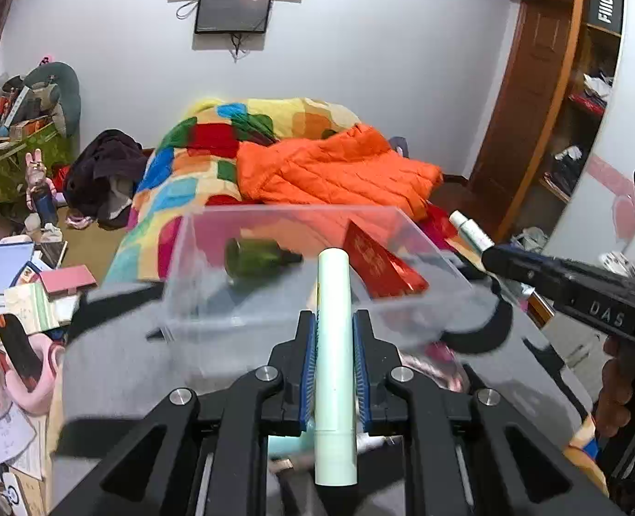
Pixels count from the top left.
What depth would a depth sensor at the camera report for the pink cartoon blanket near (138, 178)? no pink cartoon blanket in view
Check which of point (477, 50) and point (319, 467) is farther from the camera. point (477, 50)
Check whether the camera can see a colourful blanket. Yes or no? yes
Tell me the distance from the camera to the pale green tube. ~0.107 m
